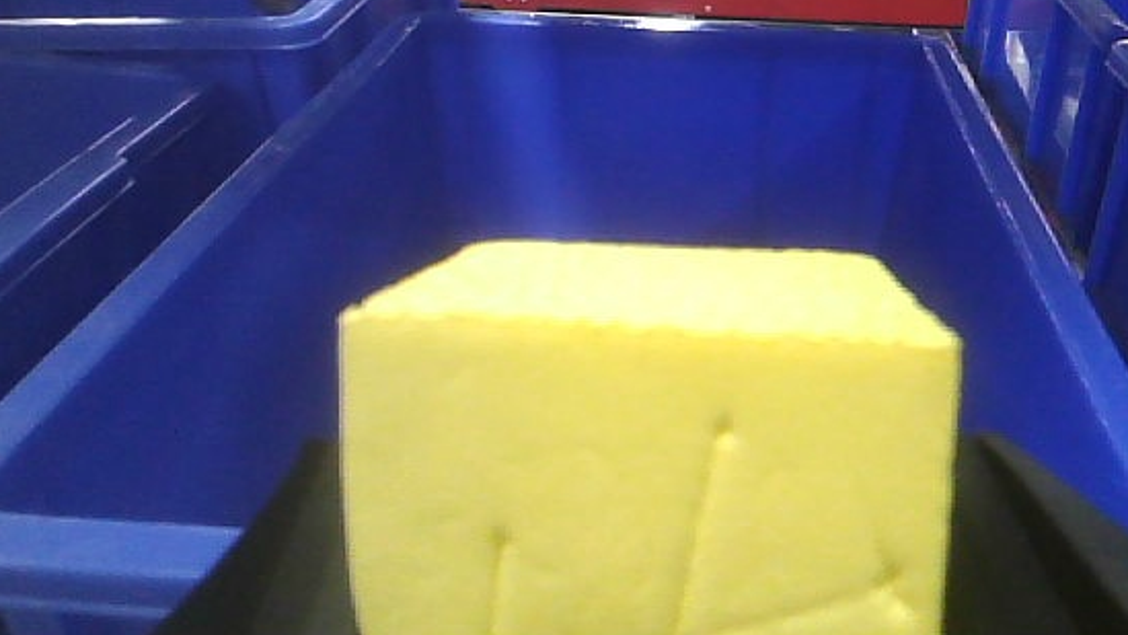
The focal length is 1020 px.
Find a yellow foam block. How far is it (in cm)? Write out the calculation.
Position in the image: (648, 473)
Opposite edges: (346, 499), (950, 499)
Size in the image = 950 - 346 = 604 px
Real size ≈ 5.0 cm
Distance = focal length * real size / size in the image = 1020 * 5.0 / 604 = 8.4 cm
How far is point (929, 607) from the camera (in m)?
0.087
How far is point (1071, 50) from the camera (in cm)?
76.9
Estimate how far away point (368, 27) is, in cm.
66.5
